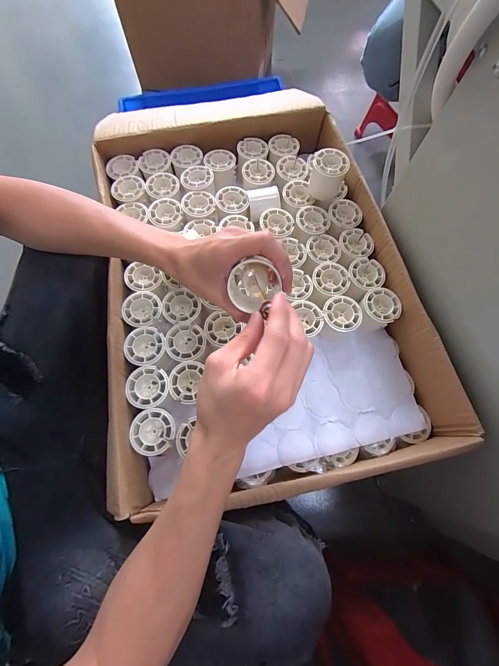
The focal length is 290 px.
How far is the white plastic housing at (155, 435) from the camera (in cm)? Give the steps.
Endpoints: (152, 408), (152, 456)
True size ≈ 6.3 cm
Size in the image = 456 - 408 = 48 px
Distance = focal length * true size / size in the image = 290 * 6.3 / 48 = 38.1 cm
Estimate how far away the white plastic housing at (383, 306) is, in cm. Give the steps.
Endpoints: (379, 287), (379, 329)
True size ≈ 6.4 cm
Size in the image = 329 - 287 = 42 px
Distance = focal length * true size / size in the image = 290 * 6.4 / 42 = 44.2 cm
